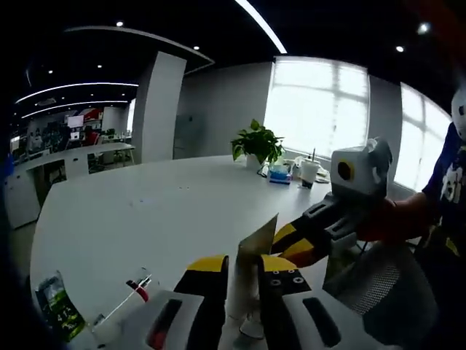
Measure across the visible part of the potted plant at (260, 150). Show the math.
Physical span ≈ 32.4 cm
Opposite edges: (239, 136), (275, 160)
Apparent span = √((275 − 239)² + (160 − 136)²) = 43 px
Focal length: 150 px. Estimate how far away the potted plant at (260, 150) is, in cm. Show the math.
Distance from the camera = focal length × physical span / apparent span = 150 × 32.4 / 43 = 113.0 cm
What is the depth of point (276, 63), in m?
1.963
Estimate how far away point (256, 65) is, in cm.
213.3
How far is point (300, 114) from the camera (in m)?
2.026
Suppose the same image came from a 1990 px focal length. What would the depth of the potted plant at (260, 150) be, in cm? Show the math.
Distance from the camera = focal length × physical span / apparent span = 1990 × 32.4 / 43 = 1499.4 cm
